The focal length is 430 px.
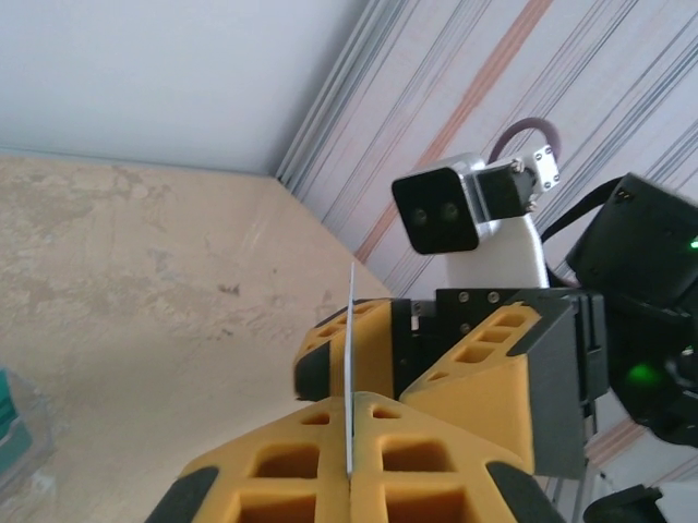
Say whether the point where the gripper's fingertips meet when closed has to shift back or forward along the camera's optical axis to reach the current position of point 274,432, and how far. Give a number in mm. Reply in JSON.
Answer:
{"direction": "back", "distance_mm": 19}

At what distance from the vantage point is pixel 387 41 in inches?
31.77

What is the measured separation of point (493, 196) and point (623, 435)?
66.0 centimetres

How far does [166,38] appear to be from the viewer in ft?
2.080

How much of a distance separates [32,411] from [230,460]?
32.9cm

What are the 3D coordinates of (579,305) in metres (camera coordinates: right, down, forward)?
(0.088, 0.018, 0.158)

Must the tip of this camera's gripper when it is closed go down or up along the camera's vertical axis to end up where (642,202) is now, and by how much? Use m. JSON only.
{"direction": "up", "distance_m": 0.062}

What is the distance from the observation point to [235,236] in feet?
2.091

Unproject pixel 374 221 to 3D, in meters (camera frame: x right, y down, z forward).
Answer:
(0.060, -0.074, 0.855)

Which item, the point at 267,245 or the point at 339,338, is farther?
the point at 267,245

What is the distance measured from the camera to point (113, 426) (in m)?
0.328

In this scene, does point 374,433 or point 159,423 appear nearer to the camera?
point 374,433

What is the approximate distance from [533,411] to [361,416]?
2.78 inches

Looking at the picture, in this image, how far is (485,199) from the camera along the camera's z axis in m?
0.187

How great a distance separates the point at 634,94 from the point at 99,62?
2.511ft

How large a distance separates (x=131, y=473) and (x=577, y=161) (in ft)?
2.272

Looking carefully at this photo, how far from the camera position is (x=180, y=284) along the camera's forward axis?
0.492 meters

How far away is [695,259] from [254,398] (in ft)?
1.203

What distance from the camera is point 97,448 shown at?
1.017 feet

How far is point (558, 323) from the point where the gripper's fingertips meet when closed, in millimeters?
84

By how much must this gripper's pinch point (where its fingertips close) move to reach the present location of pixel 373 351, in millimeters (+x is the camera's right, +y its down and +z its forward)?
(13, 9, 103)

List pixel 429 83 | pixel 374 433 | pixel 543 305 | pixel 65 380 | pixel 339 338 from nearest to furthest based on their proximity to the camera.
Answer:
1. pixel 374 433
2. pixel 543 305
3. pixel 339 338
4. pixel 65 380
5. pixel 429 83

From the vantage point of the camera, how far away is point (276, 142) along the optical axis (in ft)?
3.137

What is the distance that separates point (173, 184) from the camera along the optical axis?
0.659m

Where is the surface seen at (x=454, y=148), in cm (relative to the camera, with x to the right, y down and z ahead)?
(19.5, -19.6, 75.6)

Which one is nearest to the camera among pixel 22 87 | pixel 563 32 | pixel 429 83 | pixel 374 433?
pixel 374 433

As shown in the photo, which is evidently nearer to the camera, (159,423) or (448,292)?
(448,292)
